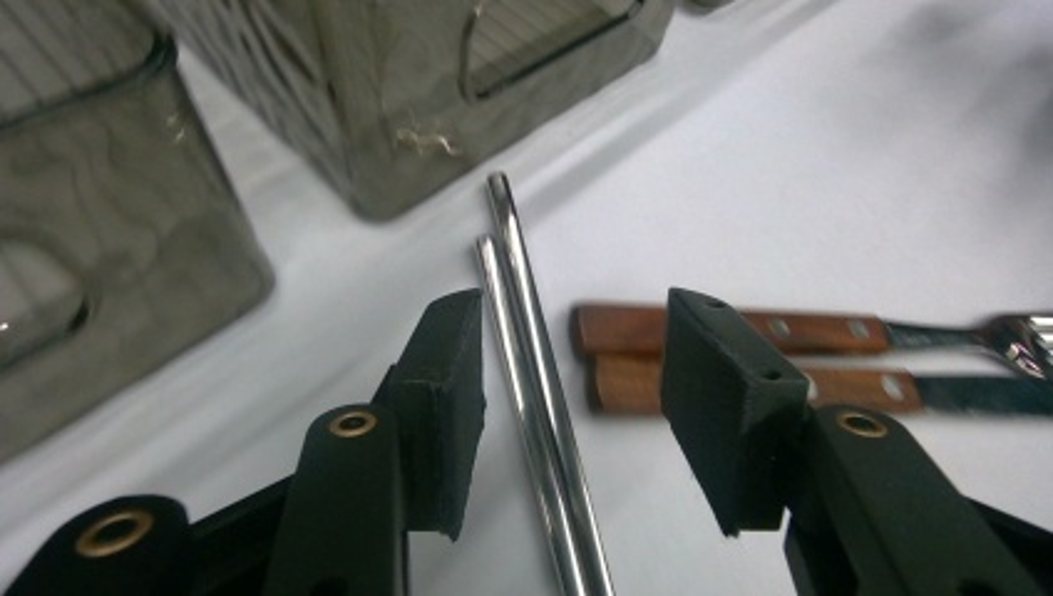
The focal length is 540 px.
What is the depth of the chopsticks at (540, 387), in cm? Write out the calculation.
Actual size ≈ 1.4 cm
Edge pixels: (510, 395), (558, 383)
Size in the image = √((558 − 510)² + (395 − 383)²) = 49 px
Distance = focal length × actual size / size in the image = 540 × 1.4 / 49 = 15.4 cm
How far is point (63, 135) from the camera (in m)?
0.081
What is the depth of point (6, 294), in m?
0.093
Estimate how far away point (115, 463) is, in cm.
12.7
